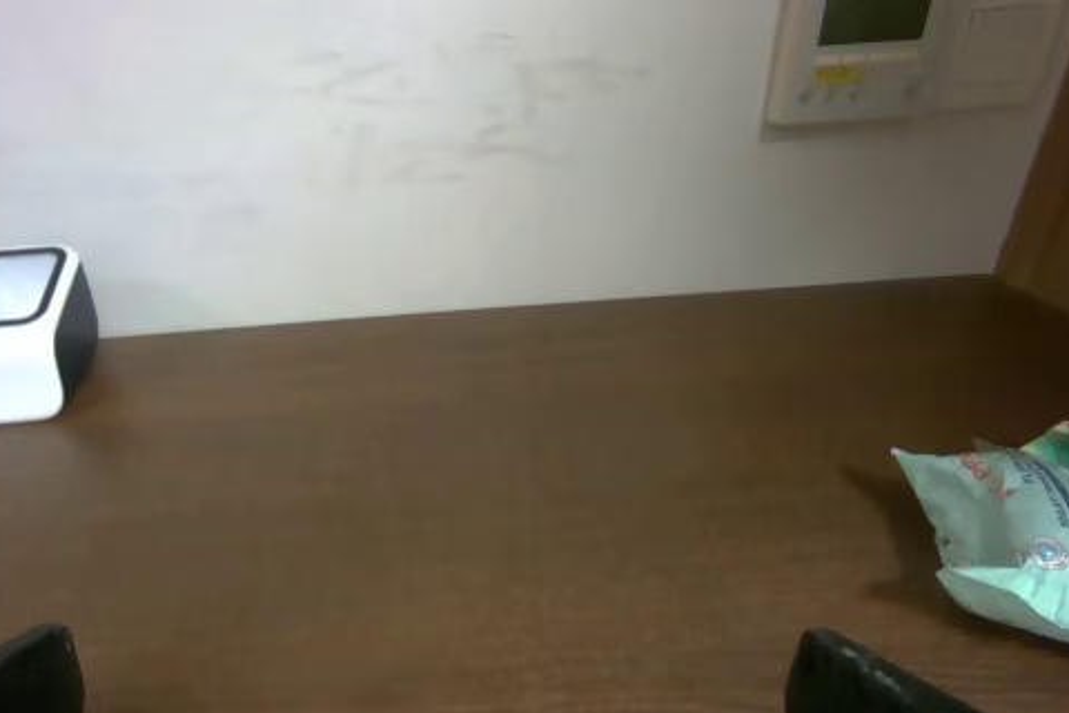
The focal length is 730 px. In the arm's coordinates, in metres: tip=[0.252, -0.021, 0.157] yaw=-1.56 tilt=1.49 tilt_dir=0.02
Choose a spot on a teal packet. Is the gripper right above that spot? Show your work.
Teal packet: pixel (1027, 571)
Where the gripper would land: below the picture
Offset right in the picture ≈ 0.227 m
Offset up in the picture ≈ 0.148 m
Picture right, in the arm's axes = (cos(yaw), sin(yaw)) = (cos(-1.56), sin(-1.56)) = (0.011, -1.000)
Picture up, in the arm's axes = (-sin(yaw), cos(yaw)) = (1.000, 0.011)
Move = offset right × picture right + offset up × picture up = 0.227 × (0.011, -1.000) + 0.148 × (1.000, 0.011) = (0.150, -0.225) m
Goal = tip + move = (0.252, -0.021) + (0.150, -0.225) = (0.402, -0.246) m
Distance to move = √(0.150² + (-0.225)²) = 0.270 m
Lined up (within 0.02 m)? 0.270 ≥ 0.02, so no
